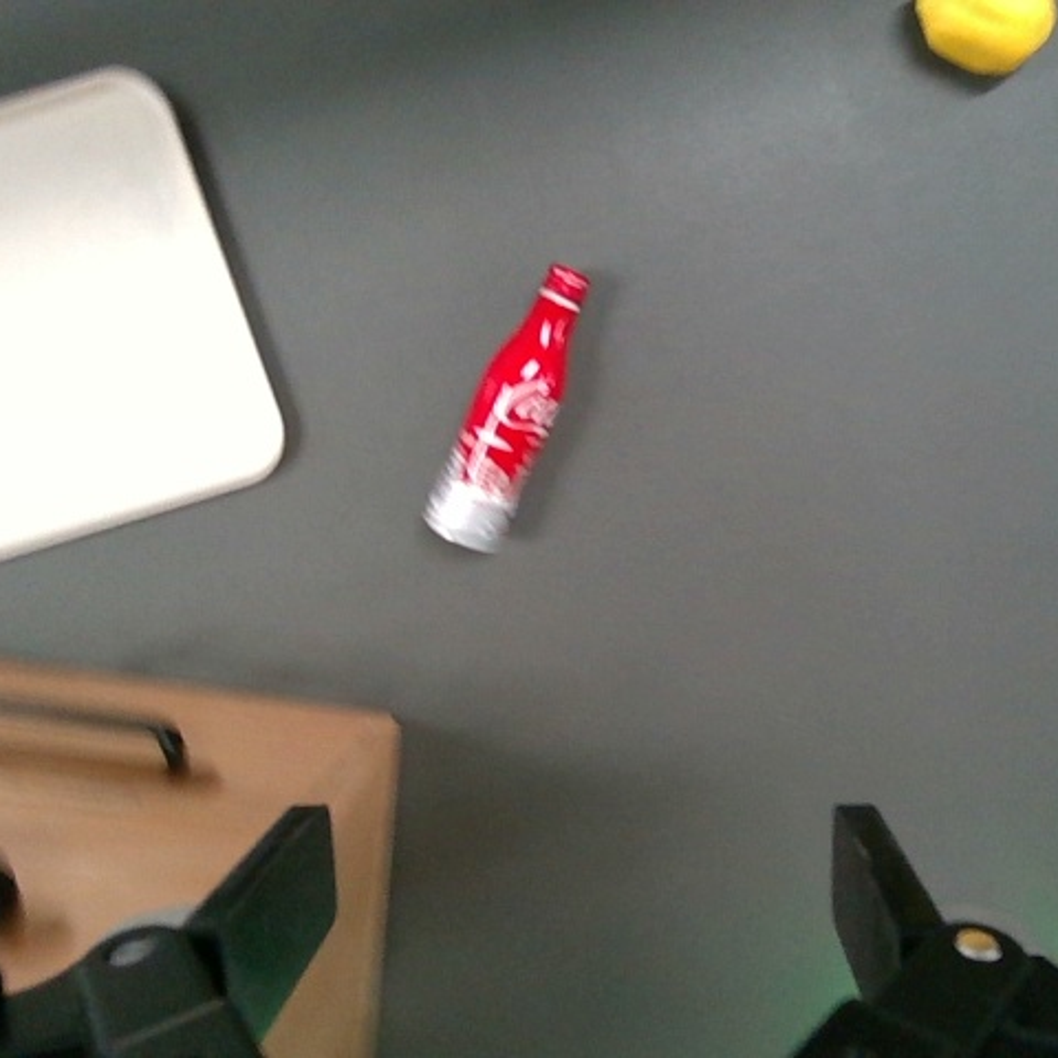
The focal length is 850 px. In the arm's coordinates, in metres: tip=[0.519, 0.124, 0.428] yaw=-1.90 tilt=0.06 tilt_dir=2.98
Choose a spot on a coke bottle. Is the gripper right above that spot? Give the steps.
Coke bottle: at (472, 505)
Spot straight below the gripper: (609, 489)
Offset right in the image ≈ -0.089 m
Offset up in the image ≈ -0.005 m
Image right, in the arm's axes = (cos(yaw), sin(yaw)) = (cos(-1.90), sin(-1.90)) = (-0.323, -0.946)
Image up, in the arm's axes = (-sin(yaw), cos(yaw)) = (0.946, -0.323)
Move = offset right × image right + offset up × image up = -0.089 × (-0.323, -0.946) + (-0.005) × (0.946, -0.323) = (0.024, 0.086) m
Goal = tip + move = (0.519, 0.124) + (0.024, 0.086) = (0.543, 0.210) m
Length of the move = √(0.024² + 0.086²) = 0.089 m
Lined up (within 0.02 m)? 0.089 ≥ 0.02, so no
